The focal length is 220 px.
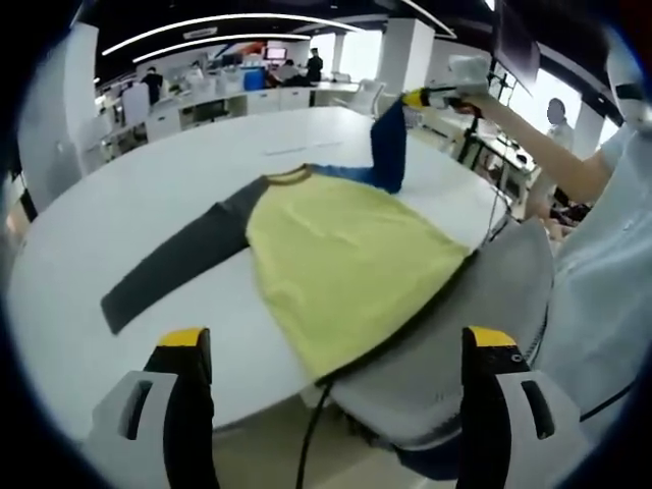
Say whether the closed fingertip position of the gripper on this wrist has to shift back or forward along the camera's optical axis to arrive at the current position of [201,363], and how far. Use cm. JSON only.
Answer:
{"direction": "back", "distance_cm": 5.6}

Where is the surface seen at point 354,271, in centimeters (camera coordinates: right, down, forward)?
(3.0, 5.0, 33.3)

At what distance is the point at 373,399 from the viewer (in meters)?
0.197

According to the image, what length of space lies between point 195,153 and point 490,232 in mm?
960

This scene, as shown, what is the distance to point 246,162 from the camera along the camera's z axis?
22.17 inches

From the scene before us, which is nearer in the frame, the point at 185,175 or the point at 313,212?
the point at 313,212

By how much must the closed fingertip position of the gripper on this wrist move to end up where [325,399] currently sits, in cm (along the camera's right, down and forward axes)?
(-0.8, 13.2, 7.2)

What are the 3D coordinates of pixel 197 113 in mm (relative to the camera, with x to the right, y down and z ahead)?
(-2035, -1866, 2314)

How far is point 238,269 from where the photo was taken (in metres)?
0.310

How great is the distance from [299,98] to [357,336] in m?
2.724

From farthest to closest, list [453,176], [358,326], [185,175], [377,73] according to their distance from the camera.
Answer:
[377,73]
[453,176]
[185,175]
[358,326]

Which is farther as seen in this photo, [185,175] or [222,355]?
[185,175]

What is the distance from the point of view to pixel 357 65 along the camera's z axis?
14.388ft

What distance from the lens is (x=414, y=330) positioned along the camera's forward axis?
272 mm

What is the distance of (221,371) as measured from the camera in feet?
0.649

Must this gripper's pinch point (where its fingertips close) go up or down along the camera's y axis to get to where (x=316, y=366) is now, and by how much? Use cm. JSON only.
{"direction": "down", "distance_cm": 9.8}

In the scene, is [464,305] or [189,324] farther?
[464,305]

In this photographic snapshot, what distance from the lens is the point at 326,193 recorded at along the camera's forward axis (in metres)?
0.482

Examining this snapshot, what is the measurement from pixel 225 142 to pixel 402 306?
788mm

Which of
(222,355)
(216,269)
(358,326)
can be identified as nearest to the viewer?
(222,355)

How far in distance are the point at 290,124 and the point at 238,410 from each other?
996mm

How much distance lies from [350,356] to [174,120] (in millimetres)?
2541

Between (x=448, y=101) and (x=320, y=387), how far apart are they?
0.512 metres

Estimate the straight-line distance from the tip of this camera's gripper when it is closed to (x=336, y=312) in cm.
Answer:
16.3

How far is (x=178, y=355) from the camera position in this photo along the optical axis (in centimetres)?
6.6

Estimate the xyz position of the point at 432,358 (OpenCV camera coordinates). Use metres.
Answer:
(0.133, 0.161, 0.240)

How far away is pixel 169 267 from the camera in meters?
0.286
